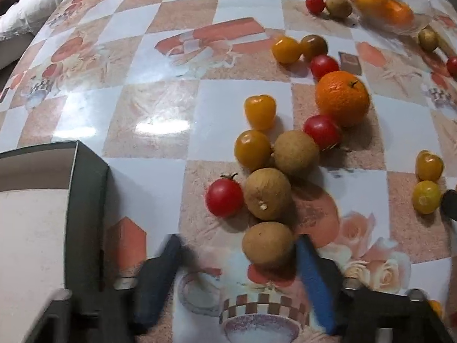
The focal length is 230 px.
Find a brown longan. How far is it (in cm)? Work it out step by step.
Position in the image: (268, 244)
Edge pixels: (241, 246), (294, 246)
Size in pixels = 294 - 241 = 53 px
Physical size ≈ 2.6 cm
Depth = focal length · physical size / size in pixels = 230 · 2.6 / 53 = 11.3 cm
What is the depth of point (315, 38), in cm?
14.3
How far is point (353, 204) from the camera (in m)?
0.128
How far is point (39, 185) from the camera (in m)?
0.136
